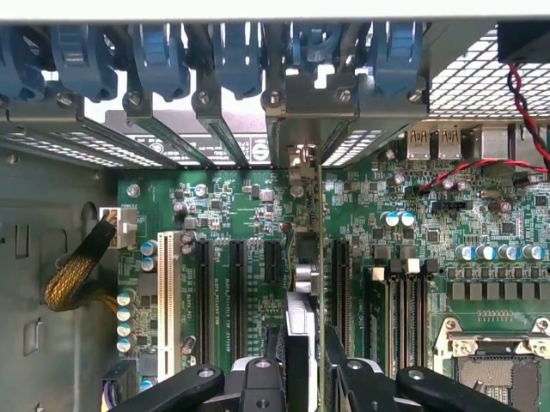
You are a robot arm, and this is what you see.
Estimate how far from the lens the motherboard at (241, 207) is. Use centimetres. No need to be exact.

21 cm.

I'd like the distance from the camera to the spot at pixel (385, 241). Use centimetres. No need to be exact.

21 cm.

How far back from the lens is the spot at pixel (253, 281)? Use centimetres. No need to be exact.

21 cm.

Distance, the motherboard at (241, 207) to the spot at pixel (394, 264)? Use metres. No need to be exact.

0.09 m.

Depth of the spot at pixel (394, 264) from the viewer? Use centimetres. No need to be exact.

19 cm.

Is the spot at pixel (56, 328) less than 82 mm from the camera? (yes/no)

No.

